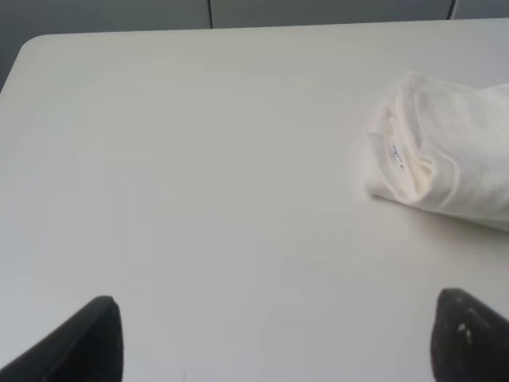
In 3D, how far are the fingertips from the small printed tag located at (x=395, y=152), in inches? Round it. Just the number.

15

